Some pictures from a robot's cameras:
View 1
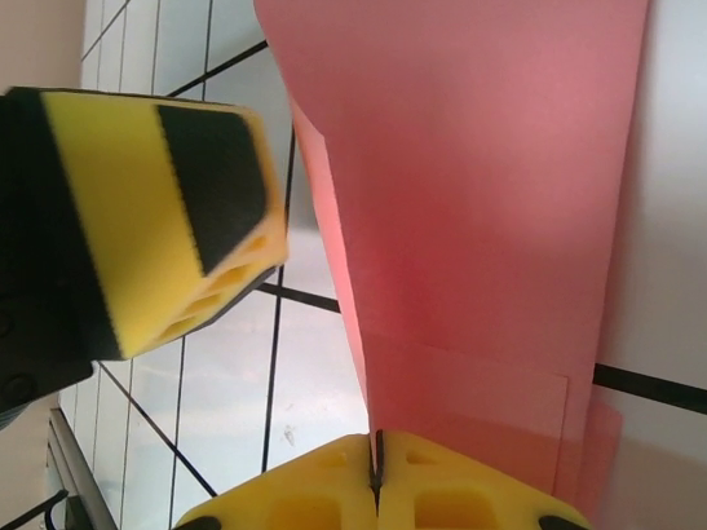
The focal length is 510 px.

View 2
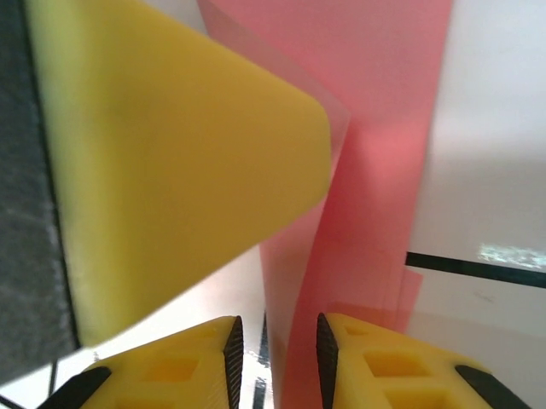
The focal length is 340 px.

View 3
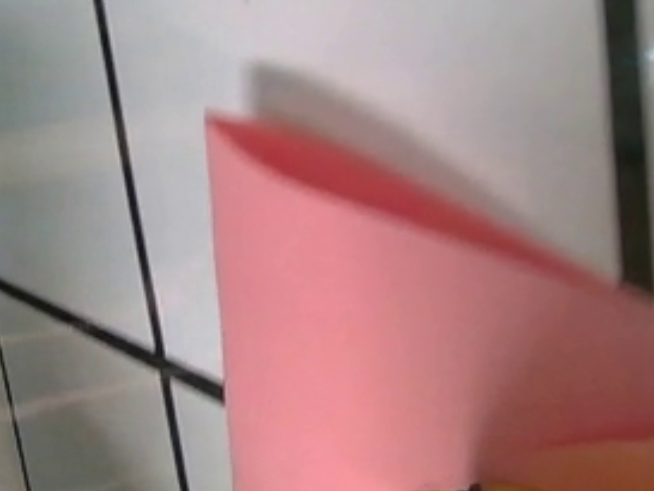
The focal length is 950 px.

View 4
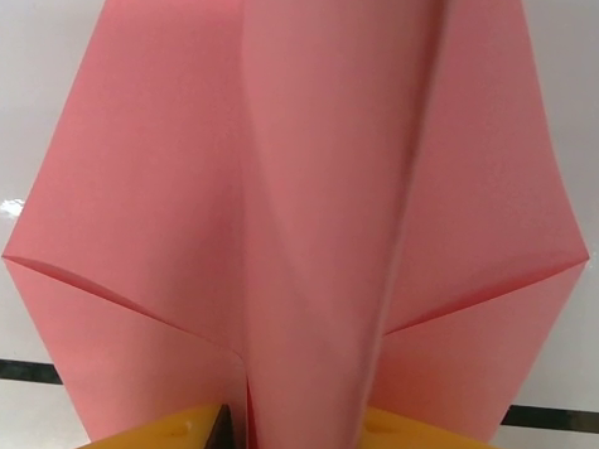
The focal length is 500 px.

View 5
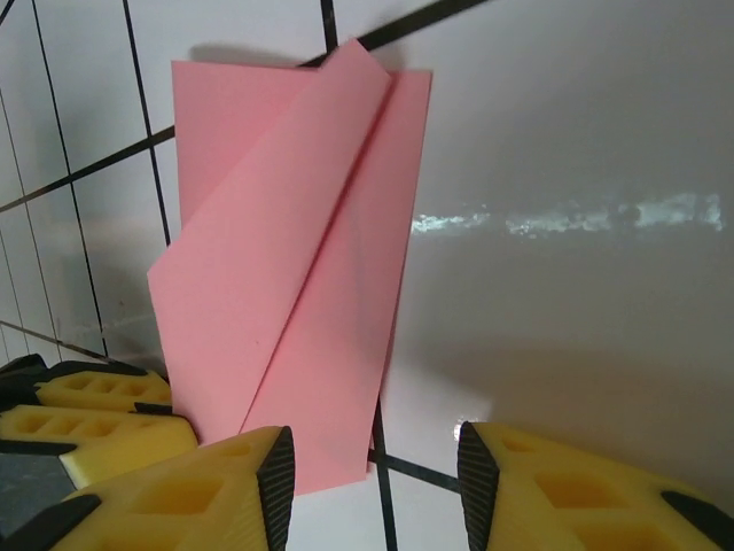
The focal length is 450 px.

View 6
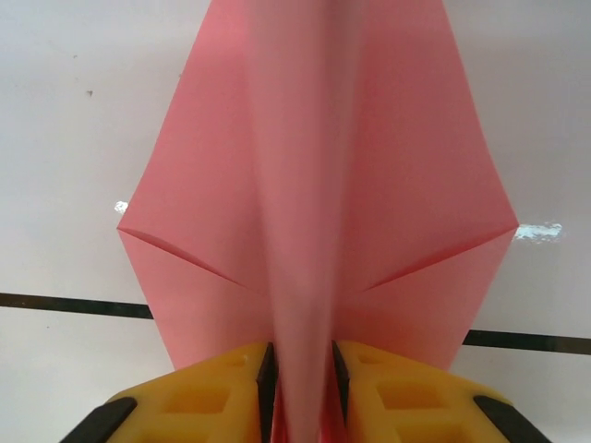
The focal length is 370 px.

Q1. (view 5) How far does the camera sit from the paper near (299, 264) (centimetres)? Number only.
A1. 12

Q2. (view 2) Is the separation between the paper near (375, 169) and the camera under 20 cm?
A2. Yes

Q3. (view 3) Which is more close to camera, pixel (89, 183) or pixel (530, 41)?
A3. pixel (530, 41)

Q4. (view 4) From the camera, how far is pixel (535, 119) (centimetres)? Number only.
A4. 8

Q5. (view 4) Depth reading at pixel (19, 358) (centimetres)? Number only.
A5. 9

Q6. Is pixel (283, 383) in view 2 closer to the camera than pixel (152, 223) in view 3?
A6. Yes

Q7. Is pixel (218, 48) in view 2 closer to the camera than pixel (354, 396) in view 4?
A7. Yes

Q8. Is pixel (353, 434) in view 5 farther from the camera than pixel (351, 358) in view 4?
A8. Yes

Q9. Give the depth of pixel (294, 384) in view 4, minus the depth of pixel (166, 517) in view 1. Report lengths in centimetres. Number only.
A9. -20

